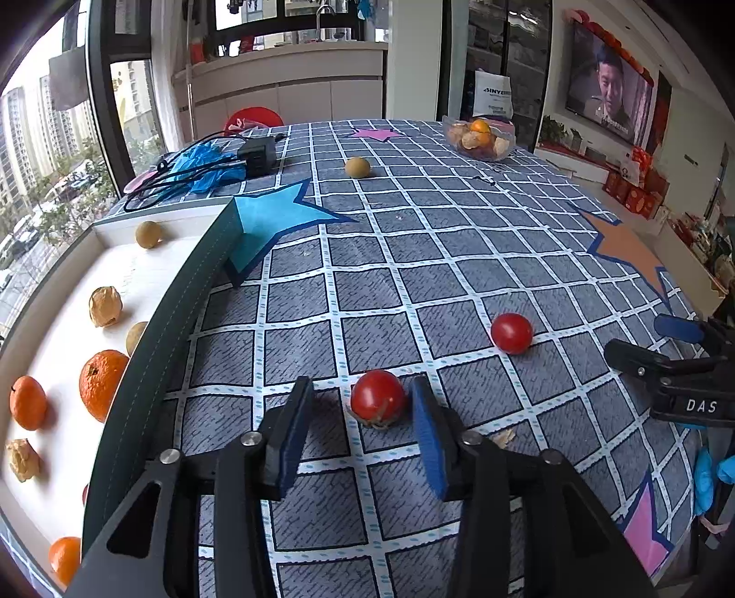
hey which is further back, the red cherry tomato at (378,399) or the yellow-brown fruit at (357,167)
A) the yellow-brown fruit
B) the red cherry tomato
A) the yellow-brown fruit
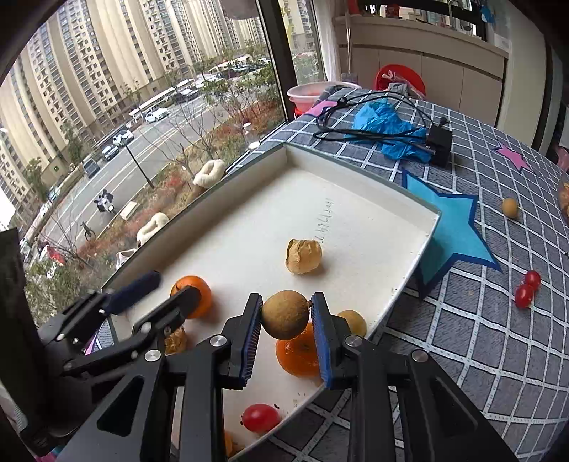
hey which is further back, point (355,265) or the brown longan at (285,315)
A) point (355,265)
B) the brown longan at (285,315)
A) point (355,265)
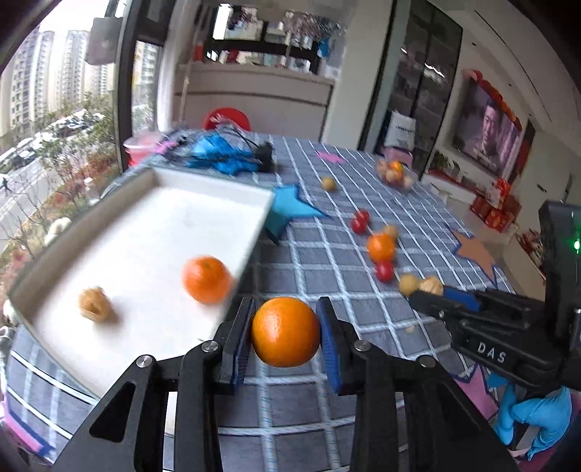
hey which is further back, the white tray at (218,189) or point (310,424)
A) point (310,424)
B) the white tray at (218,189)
B) the white tray at (218,189)
